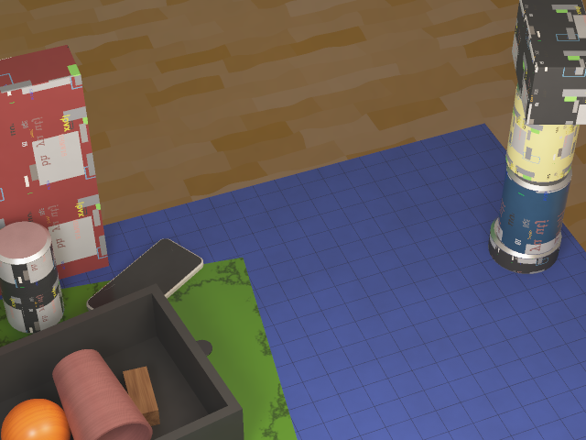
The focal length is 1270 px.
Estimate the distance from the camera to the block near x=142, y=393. 1.36 m
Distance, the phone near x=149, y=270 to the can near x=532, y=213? 0.45 m
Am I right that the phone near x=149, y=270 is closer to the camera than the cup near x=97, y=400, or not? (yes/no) No
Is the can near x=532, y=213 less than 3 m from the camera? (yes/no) Yes
